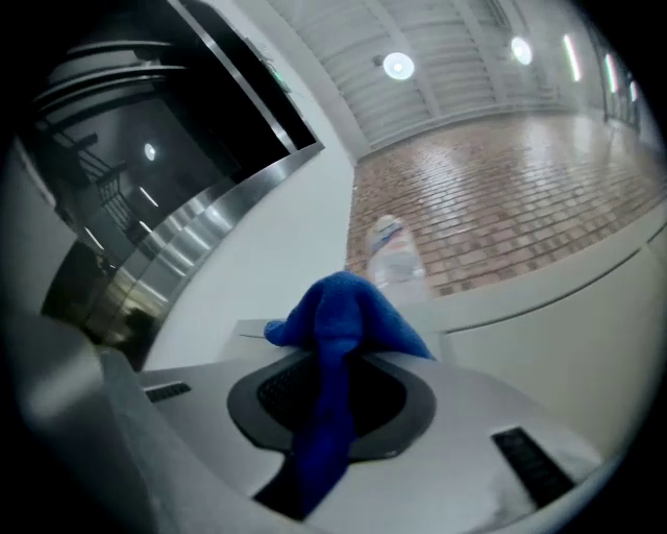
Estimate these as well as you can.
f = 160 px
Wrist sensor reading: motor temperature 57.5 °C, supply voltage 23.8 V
what is distance of the spot at (285,305) to the camera
Report lengths in mm. No need to be exact.
445 mm
Depth-wise, the blue cloth at (339,356) or the spot at (243,364): which comes first?
the spot at (243,364)
How far away from the viewer does the spot at (393,348) sit, in mm? No need to be exact.
86 mm
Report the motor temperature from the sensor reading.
57.5 °C
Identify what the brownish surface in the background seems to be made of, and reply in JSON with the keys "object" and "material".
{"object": "brownish surface in the background", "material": "brick"}
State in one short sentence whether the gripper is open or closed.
The gripper appears to be closed on a blue cloth.
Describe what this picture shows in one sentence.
A fisheye view shows a gripper with a blue cloth over a white surface, with a clear bottle ahead, a stainless steel and black glass appliance to the left, and a brick-patterned surface in the background.
